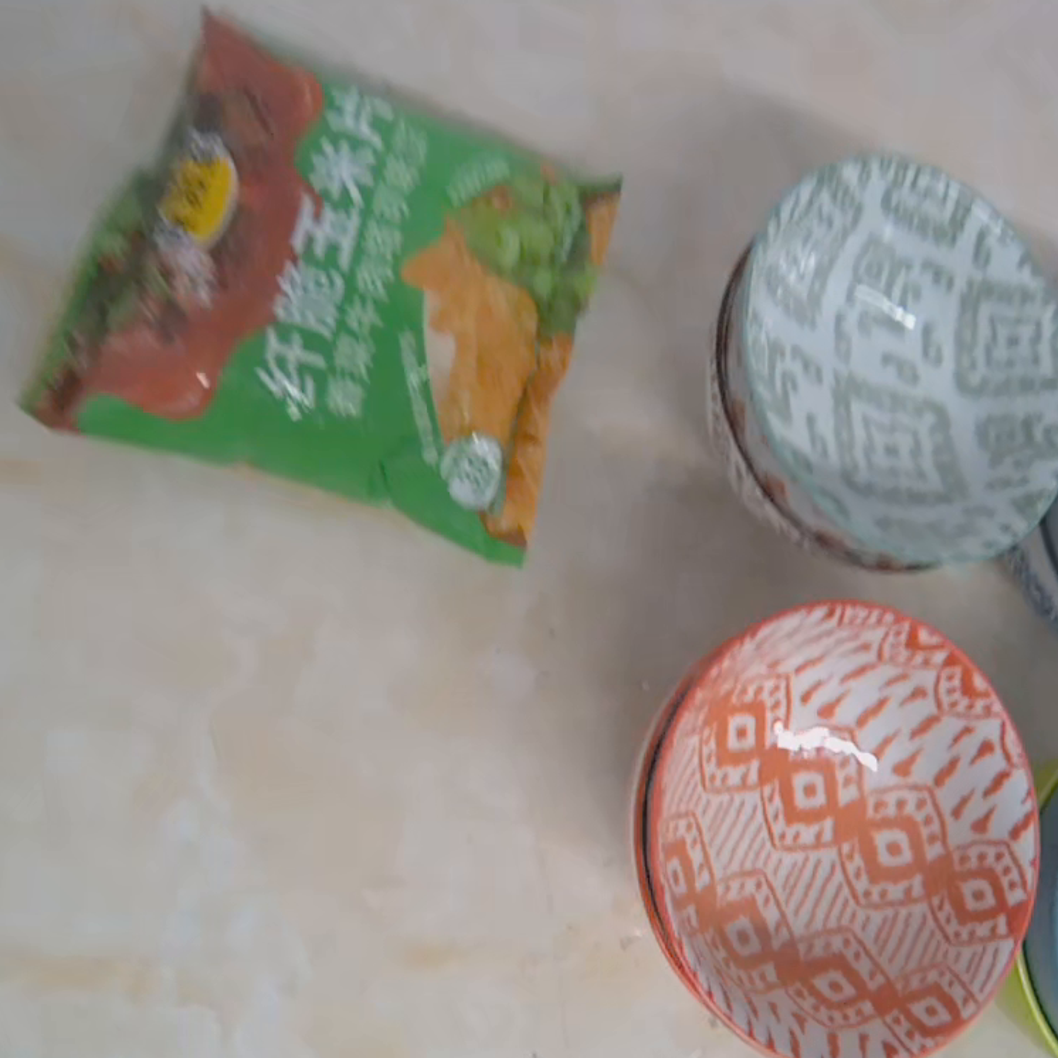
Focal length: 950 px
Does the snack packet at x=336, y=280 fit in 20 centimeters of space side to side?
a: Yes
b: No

a

